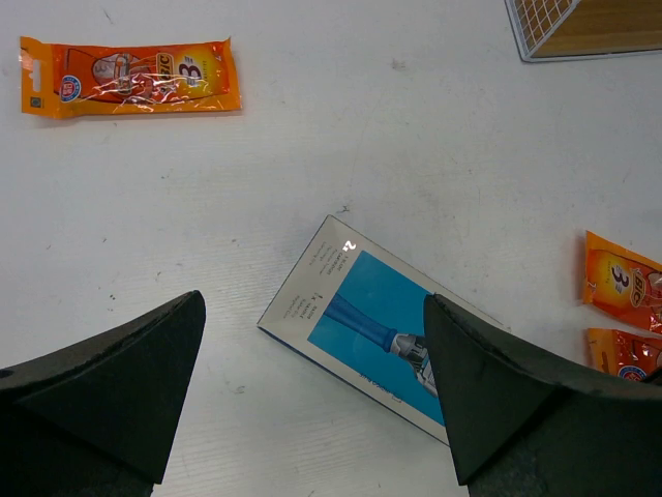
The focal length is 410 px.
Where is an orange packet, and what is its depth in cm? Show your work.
Pixel: (171, 78)
Endpoints: (22, 77), (237, 77)
Apparent size = 237 - 22 = 215 px
Real size: about 18.4 cm
Distance = focal length * real size / apparent size = 410 * 18.4 / 215 = 35.1 cm
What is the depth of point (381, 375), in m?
0.33
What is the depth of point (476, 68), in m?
0.44
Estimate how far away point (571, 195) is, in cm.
42.2
